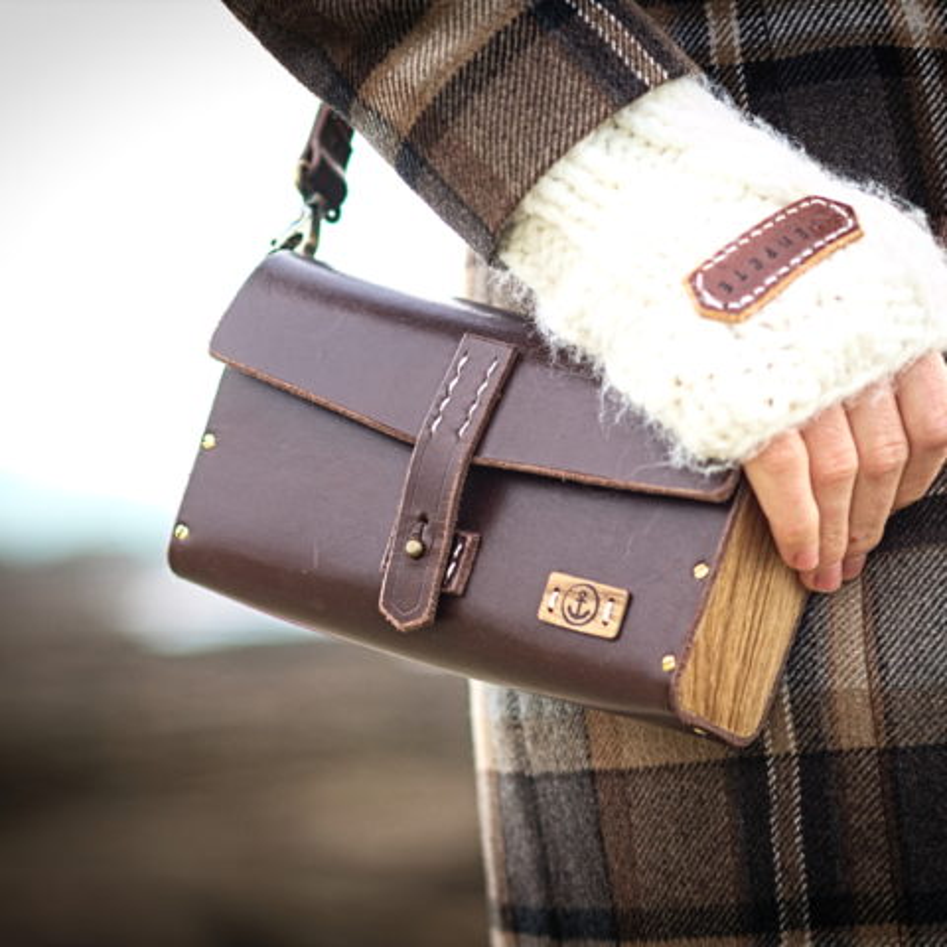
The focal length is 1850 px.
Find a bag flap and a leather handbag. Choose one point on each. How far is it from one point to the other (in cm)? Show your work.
Bag flap: pixel (413, 360), depth ~ 66.7 cm
Leather handbag: pixel (472, 502), depth ~ 64.3 cm
Offset in the image plane ~ 5.5 cm
Depth offset = 66.7 - 64.3 = 2.4 cm
Total distance = sqrt(offset in the image plane**2 + depth offset**2) = sqrt(5.5**2 + 2.4**2) = 6.0 cm
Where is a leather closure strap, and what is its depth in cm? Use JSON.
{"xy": [438, 480], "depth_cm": 63.7}
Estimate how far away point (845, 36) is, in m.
0.65
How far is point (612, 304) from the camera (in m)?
0.58
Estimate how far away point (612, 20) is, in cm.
60.1
